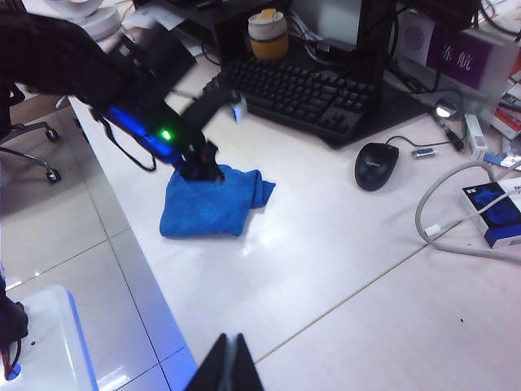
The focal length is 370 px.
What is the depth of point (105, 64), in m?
0.35
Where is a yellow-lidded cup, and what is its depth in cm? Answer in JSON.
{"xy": [269, 33], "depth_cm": 80.8}
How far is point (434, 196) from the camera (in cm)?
57.8
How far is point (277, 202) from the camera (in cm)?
60.9
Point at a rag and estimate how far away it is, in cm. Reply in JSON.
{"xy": [214, 203], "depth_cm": 59.1}
